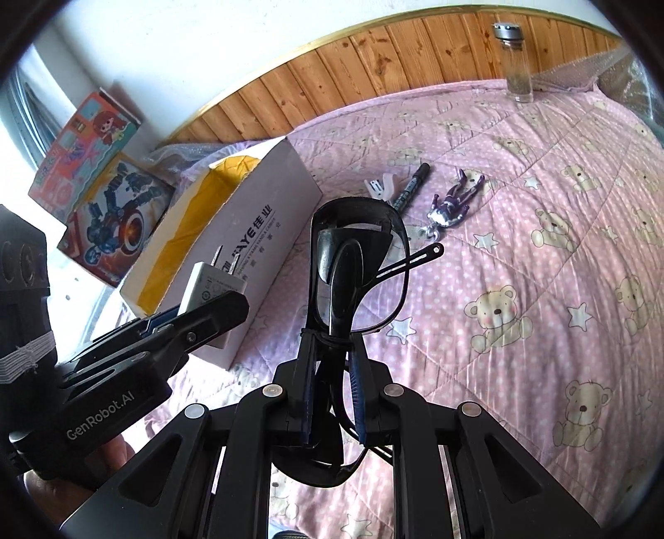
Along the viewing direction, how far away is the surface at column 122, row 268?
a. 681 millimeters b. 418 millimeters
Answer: a. 681 millimeters
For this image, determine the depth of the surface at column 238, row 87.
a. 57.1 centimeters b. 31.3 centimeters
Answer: a. 57.1 centimeters
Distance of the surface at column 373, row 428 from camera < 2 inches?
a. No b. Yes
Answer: a. No
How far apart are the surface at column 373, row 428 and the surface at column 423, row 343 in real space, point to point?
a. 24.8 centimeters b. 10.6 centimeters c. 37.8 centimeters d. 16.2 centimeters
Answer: d. 16.2 centimeters
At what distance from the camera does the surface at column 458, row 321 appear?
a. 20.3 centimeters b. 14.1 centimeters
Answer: a. 20.3 centimeters
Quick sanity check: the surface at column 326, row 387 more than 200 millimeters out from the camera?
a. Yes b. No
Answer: b. No
